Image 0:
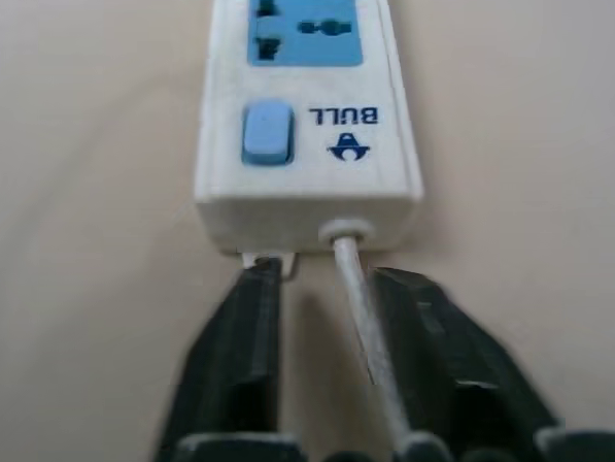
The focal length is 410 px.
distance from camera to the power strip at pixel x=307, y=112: 11.0 cm
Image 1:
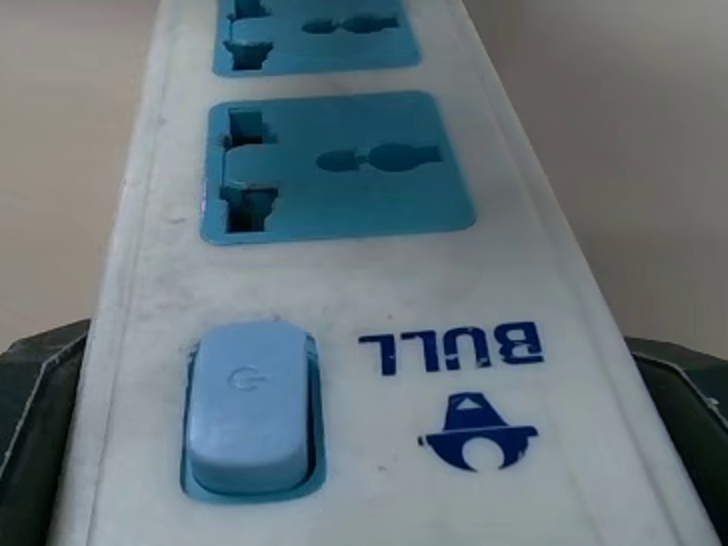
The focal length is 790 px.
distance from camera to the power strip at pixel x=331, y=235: 9.0 cm
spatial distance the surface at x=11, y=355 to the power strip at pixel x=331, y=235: 3.7 cm
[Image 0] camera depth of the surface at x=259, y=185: 10.0 cm
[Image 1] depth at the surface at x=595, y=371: 7.5 cm
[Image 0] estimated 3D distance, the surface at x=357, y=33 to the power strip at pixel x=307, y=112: 3.7 cm
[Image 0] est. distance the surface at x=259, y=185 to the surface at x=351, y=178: 2.3 cm
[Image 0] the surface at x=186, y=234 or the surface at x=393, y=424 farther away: the surface at x=186, y=234
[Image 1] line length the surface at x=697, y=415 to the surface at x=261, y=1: 10.3 cm
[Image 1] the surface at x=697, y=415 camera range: 7.5 cm
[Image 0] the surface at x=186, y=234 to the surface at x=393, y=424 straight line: 8.4 cm
